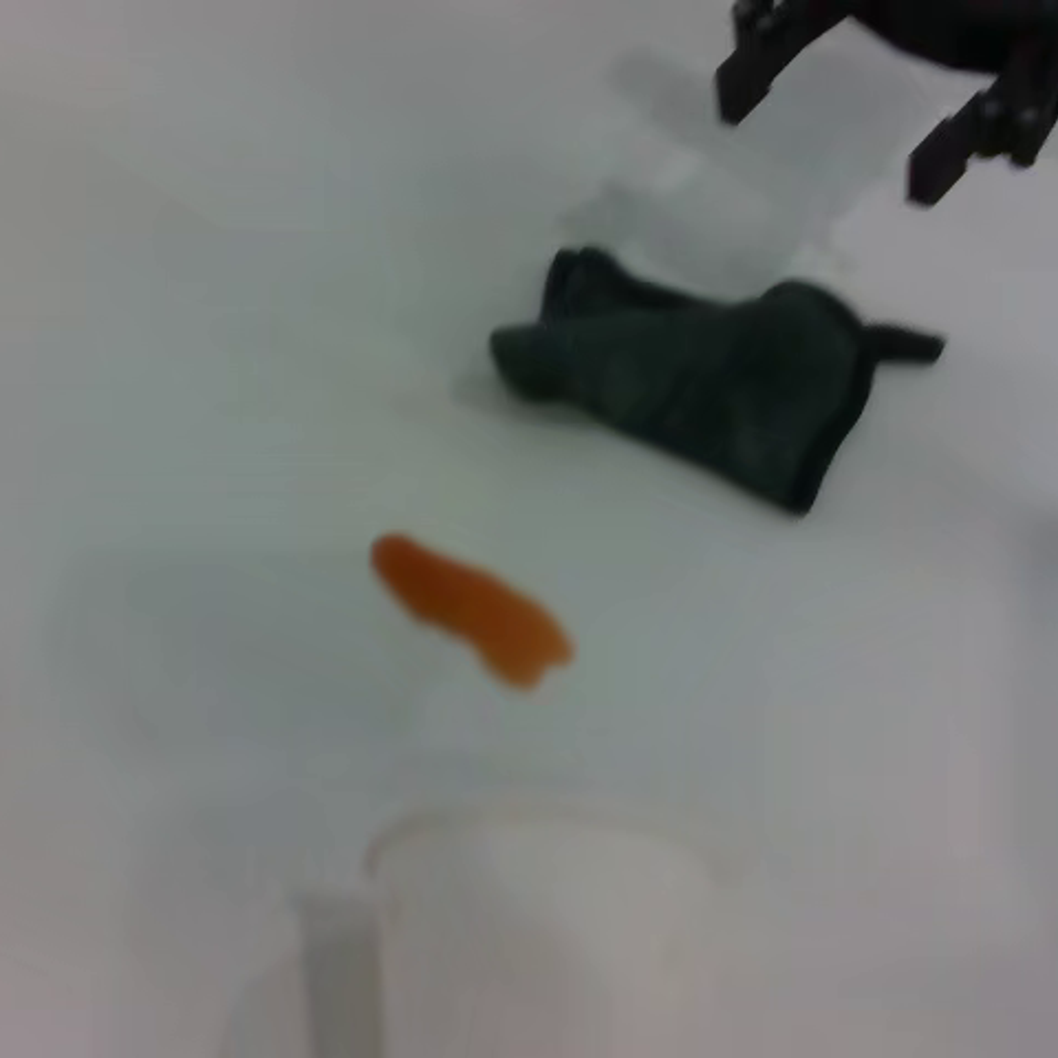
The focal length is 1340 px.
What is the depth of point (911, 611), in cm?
40.7
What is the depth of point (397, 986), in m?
0.29
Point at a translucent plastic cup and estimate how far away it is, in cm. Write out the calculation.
Pixel: (541, 926)
Opposite edges: (382, 932), (702, 932)
Apparent size = 702 − 382 = 320 px
True size ≈ 7.8 cm
Depth = focal length × true size / apparent size = 1340 × 7.8 / 320 = 32.7 cm
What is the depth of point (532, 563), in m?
0.38
